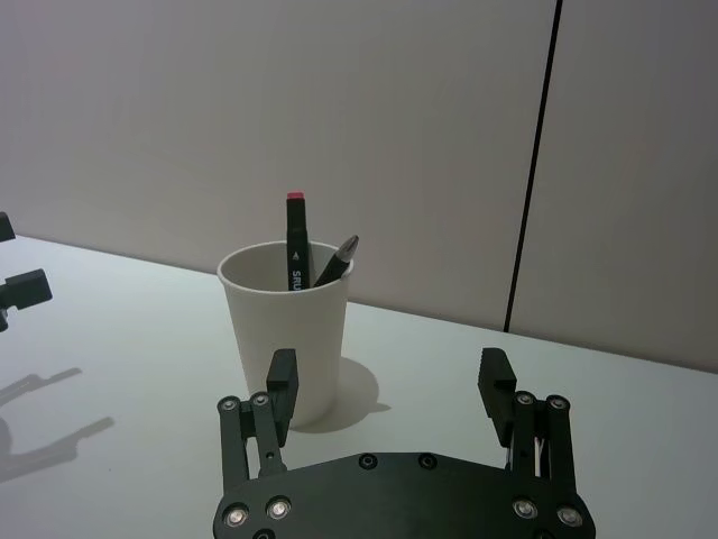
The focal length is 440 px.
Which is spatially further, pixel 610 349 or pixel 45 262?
pixel 45 262

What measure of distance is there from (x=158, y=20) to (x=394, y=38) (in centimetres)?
25.0

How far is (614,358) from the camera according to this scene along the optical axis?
39.1 centimetres

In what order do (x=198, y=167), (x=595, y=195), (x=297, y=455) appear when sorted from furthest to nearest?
(x=198, y=167)
(x=595, y=195)
(x=297, y=455)

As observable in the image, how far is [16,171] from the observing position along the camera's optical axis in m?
0.60

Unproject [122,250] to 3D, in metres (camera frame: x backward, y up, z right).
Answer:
(-0.590, 0.025, -0.321)

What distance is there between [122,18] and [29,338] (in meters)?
0.34

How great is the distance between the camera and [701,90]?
1.015ft

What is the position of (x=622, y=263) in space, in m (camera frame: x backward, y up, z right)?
(-0.373, 0.005, 0.222)

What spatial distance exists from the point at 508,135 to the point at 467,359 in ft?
0.64

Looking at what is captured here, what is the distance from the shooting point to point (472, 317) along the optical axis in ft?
1.45

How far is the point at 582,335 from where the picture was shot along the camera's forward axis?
0.41 metres

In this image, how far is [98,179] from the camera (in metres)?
0.56

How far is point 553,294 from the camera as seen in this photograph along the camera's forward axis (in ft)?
1.32

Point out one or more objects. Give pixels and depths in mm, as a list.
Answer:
- marker (296, 241): 314 mm
- pen holder (285, 330): 266 mm

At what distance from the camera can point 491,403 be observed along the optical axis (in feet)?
0.52

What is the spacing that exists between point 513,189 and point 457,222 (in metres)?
0.06

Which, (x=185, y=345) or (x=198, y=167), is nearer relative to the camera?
(x=185, y=345)
